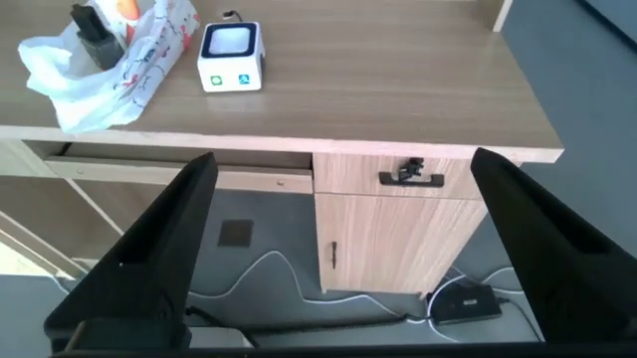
**From where the camera stands, is the spot at pixel <186, 154> or the bag at pixel <90, 85> closer? Answer in a sentence.**
In this photo, of the spot at pixel <186, 154> and the bag at pixel <90, 85>, the one closer to the camera is the bag at pixel <90, 85>.

**How far off is the spot at pixel <587, 211> from whoever took this picture? No need to be exact. Answer in a sentence.**
The spot at pixel <587, 211> sits 1134 mm from the camera.

**Report the depth value at the spot at pixel <102, 198>. No need to be exact. Answer in a sentence.**
The camera sees the spot at pixel <102, 198> at a depth of 767 mm.

